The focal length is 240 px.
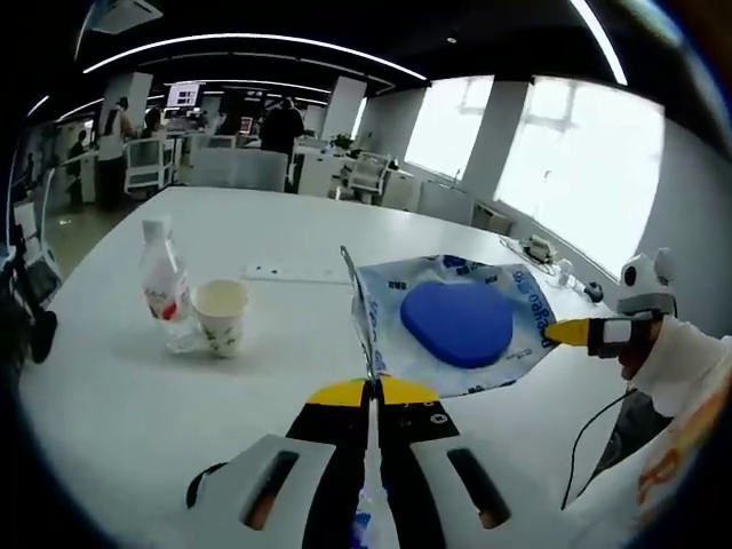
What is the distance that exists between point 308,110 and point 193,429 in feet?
20.536

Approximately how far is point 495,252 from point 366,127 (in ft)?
19.304

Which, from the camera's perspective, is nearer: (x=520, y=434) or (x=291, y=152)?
(x=520, y=434)

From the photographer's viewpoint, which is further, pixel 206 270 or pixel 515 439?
pixel 206 270

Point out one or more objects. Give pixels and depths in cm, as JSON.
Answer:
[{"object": "plastic bag", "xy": [503, 297], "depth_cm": 20.4}]

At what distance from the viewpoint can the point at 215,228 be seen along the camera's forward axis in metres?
0.508

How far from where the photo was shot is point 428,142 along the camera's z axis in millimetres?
3634

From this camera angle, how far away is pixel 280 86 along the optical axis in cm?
422.7

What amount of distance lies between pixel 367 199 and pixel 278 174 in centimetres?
268.6

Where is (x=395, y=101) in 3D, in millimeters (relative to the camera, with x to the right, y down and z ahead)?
(511, -3912, 4530)

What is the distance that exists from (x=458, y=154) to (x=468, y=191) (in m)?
0.689

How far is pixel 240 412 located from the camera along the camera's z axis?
0.656ft

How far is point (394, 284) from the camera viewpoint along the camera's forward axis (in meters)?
0.173

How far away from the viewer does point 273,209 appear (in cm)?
70.6

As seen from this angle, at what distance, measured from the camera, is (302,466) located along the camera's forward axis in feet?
0.152

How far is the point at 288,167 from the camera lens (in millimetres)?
2546

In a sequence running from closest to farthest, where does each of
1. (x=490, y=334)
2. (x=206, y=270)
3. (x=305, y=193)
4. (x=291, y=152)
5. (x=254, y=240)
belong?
(x=490, y=334) < (x=206, y=270) < (x=254, y=240) < (x=291, y=152) < (x=305, y=193)

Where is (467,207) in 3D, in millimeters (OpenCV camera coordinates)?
(636, -434, 1506)
